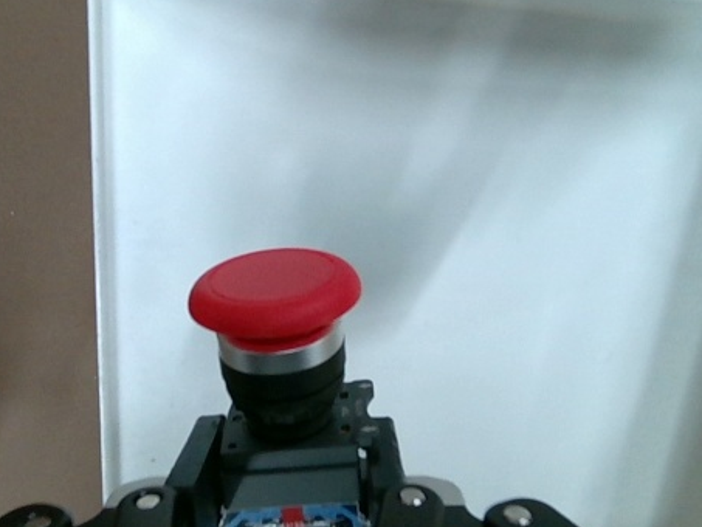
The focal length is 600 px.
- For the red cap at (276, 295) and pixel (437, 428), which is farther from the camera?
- pixel (437, 428)
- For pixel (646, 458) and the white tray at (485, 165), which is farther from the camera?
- pixel (646, 458)
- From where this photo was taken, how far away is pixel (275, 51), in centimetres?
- approximately 18.8 centimetres
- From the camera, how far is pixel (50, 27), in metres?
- approximately 0.292 metres
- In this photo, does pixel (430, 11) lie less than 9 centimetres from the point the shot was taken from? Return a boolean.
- false
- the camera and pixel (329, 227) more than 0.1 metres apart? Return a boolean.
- true
